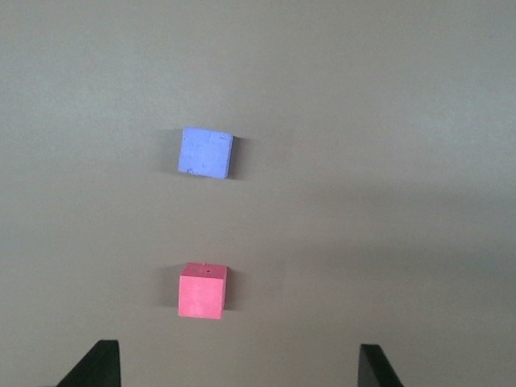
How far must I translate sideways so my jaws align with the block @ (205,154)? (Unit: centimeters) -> 6.8 cm to the left.
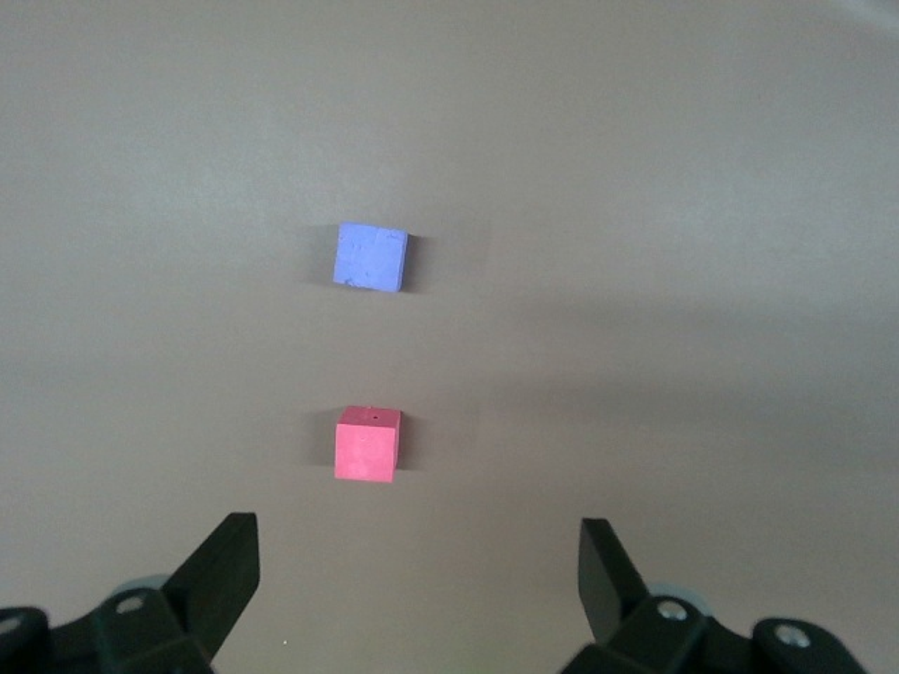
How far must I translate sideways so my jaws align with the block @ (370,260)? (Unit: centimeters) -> 7.0 cm to the left.
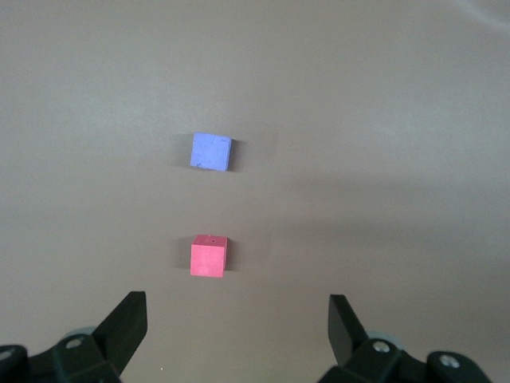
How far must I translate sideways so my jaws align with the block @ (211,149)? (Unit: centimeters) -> 6.9 cm to the left.
